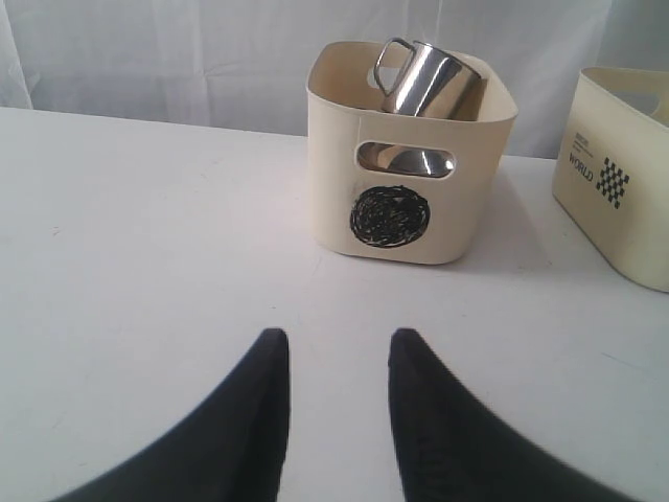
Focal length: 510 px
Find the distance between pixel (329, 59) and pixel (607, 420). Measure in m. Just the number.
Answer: 0.416
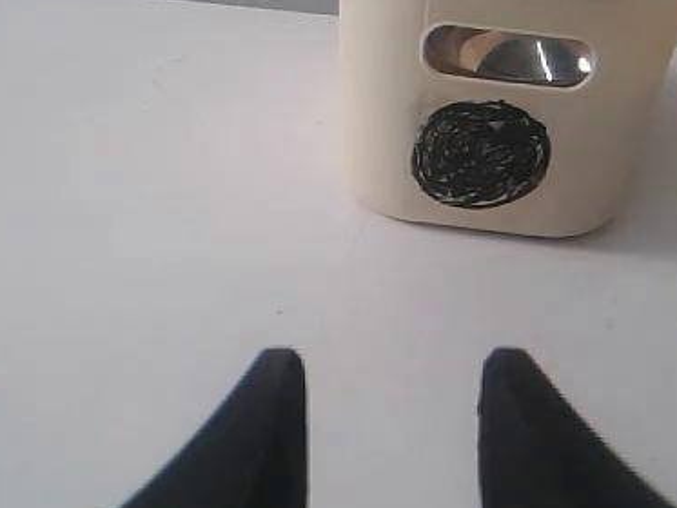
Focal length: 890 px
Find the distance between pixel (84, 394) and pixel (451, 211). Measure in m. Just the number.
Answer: 0.198
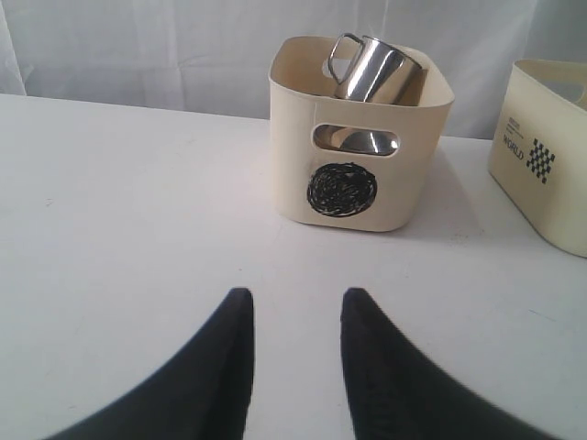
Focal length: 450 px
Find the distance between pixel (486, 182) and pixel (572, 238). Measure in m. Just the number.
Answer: 0.159
